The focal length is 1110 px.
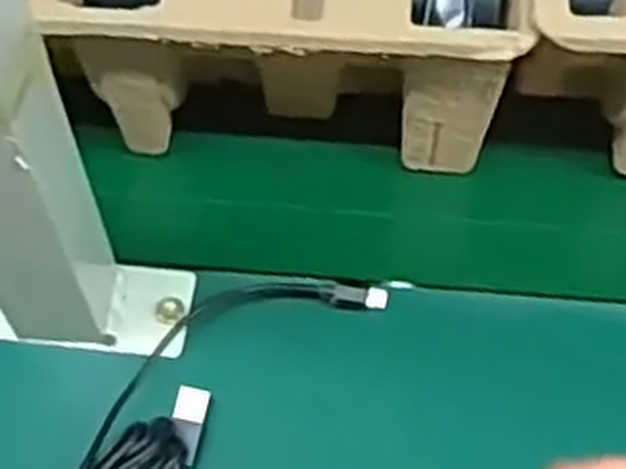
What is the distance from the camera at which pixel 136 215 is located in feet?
1.746

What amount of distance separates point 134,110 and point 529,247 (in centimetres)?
20.3

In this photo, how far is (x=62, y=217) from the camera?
0.387m

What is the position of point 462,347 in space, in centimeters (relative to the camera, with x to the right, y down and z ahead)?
(6.3, 4.8, 46.6)

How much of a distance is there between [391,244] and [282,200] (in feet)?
0.191

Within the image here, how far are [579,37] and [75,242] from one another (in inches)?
7.82

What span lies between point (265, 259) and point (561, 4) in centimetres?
21.1

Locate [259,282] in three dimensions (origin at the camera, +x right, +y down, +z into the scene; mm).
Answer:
(-23, 20, 466)

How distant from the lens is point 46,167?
35.8 cm

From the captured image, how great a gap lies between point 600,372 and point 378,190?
0.140 m

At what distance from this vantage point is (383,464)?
17.97 inches

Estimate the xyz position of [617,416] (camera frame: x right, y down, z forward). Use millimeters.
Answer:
(125, 75, 457)

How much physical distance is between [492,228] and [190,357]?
0.174 metres

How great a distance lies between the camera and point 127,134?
488 mm

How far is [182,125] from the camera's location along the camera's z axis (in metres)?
0.518

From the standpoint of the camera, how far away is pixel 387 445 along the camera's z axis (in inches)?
18.01

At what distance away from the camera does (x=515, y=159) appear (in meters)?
0.535

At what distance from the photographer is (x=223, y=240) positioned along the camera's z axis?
0.548 metres
